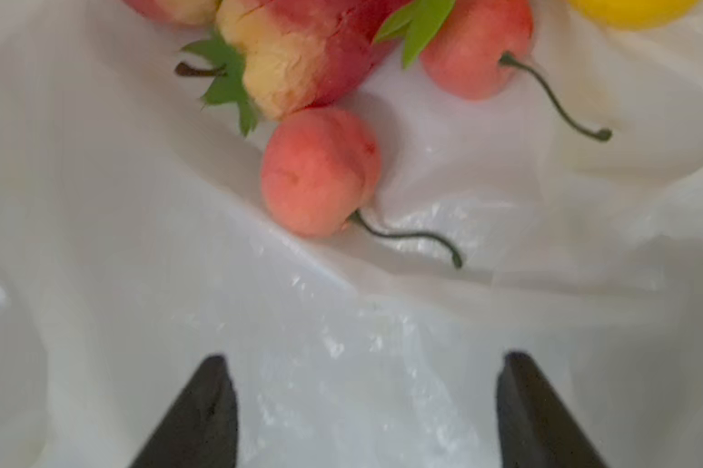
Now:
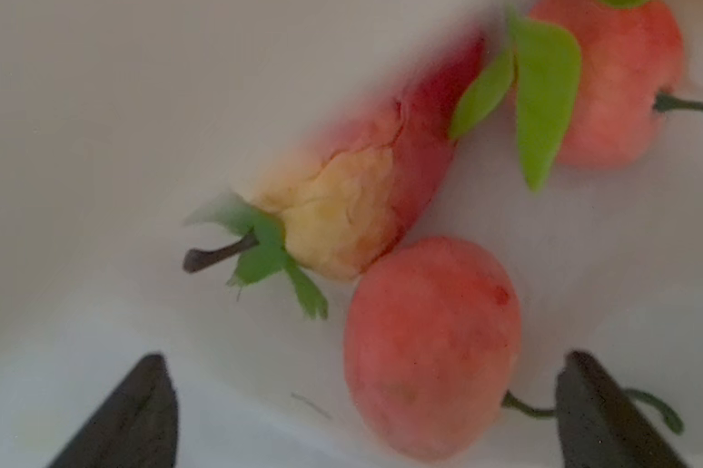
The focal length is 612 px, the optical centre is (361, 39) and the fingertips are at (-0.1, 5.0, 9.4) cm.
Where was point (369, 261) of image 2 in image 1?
[292, 109]
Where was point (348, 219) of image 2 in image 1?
[284, 74]
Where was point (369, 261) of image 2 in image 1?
[292, 109]
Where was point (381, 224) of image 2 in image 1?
[305, 87]
